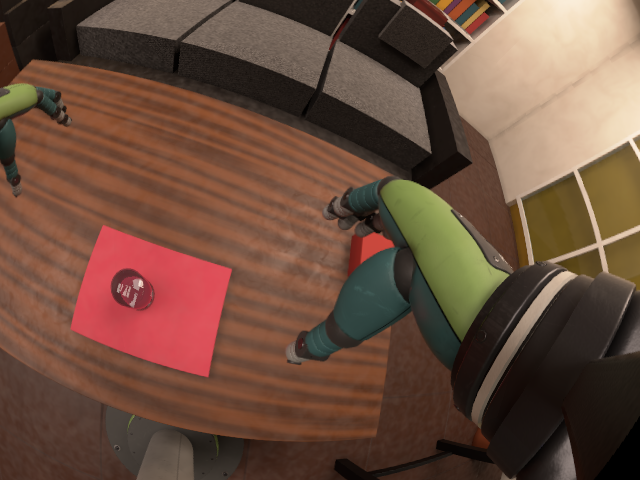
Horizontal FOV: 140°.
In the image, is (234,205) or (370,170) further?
(370,170)

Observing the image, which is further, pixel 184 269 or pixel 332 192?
pixel 332 192

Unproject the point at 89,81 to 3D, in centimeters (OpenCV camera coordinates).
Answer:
(-73.1, -50.3, 48.9)

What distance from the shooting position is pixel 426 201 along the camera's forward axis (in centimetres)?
10.6

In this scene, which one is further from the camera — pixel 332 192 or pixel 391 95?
pixel 391 95

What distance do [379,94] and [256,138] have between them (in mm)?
880

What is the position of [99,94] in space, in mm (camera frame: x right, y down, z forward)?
(-662, -437, 500)

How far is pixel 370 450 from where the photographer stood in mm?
984

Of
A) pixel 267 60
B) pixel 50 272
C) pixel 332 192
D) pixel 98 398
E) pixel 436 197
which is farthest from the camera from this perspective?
pixel 267 60

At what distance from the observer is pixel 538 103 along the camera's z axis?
2076mm

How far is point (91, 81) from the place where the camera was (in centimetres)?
49.2

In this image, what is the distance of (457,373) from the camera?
60 mm

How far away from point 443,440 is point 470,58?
10.858 feet

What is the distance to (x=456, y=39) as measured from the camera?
5.103 feet

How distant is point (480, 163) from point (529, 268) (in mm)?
3063

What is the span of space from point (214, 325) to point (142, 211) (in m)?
0.30

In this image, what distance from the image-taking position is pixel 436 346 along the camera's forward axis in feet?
0.24

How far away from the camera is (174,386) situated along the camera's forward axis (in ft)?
1.38

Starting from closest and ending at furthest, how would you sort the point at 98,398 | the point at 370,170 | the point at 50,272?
the point at 98,398 → the point at 50,272 → the point at 370,170

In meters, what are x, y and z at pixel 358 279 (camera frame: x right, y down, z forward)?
(0.016, 0.016, 0.105)

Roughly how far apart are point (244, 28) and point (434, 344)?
1478 mm

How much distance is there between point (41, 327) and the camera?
30.7cm

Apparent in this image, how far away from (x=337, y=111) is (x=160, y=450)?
1.43 m
